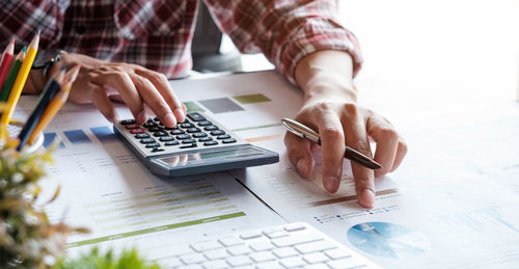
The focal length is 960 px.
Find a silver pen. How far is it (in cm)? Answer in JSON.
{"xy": [317, 139], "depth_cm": 111.4}
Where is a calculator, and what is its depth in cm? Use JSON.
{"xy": [190, 145], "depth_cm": 108.5}
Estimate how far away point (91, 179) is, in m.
1.033
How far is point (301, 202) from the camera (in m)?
1.004
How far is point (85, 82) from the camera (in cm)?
126.4
